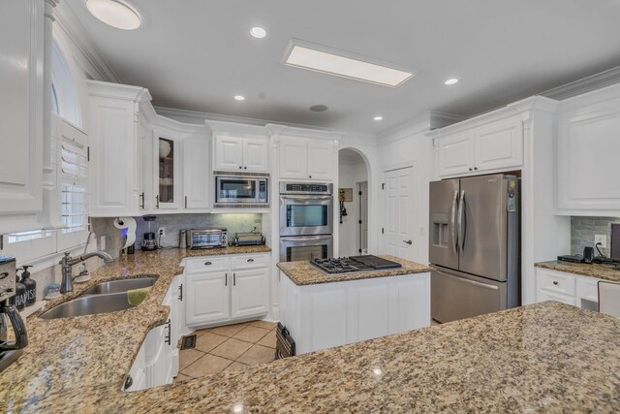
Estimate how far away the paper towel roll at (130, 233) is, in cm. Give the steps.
Edge pixels: (125, 217), (125, 249)
Physical span ≈ 29.4 cm
Span in the image = 249 - 217 = 32 px
Focal length ≈ 280 px
Distance from the camera = focal length · physical span / span in the image = 280 · 29.4 / 32 = 257.2 cm
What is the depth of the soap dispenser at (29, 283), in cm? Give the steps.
Edge pixels: (24, 265), (33, 305)
Physical span ≈ 20.6 cm
Span in the image = √((33 - 24)² + (305 - 265)²) = 41 px
Distance from the camera = focal length · physical span / span in the image = 280 · 20.6 / 41 = 140.7 cm
